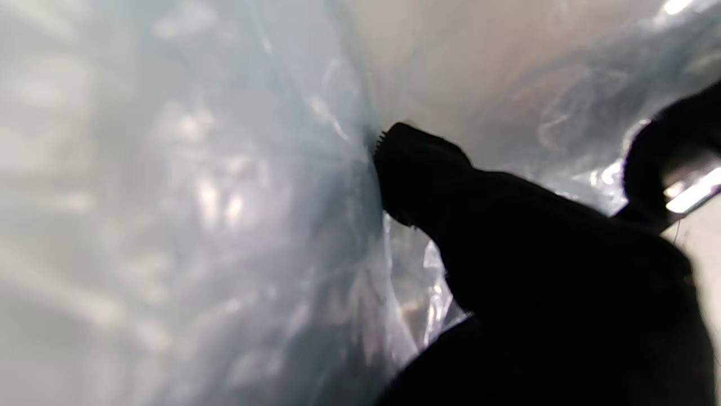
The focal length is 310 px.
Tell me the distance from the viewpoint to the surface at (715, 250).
approx. 63.2 cm
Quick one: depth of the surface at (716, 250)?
approx. 63.3 cm
